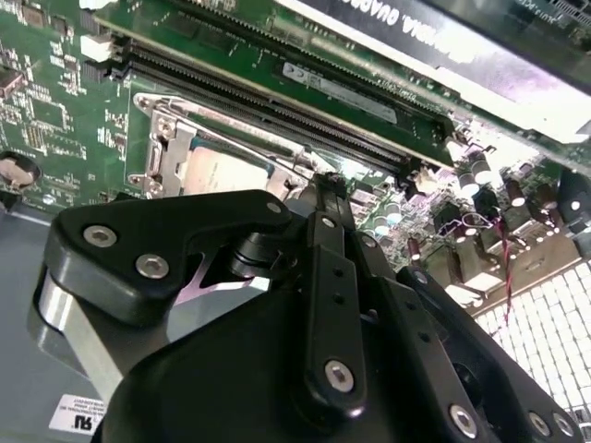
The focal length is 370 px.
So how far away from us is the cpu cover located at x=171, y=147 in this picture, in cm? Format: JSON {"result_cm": 18.0}
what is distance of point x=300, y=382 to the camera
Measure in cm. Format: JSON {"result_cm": 6.2}
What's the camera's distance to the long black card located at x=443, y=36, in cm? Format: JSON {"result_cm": 6.9}
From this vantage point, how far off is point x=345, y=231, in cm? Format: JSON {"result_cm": 12.9}
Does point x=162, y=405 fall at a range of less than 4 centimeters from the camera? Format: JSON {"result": false}
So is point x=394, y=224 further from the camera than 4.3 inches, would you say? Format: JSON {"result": true}
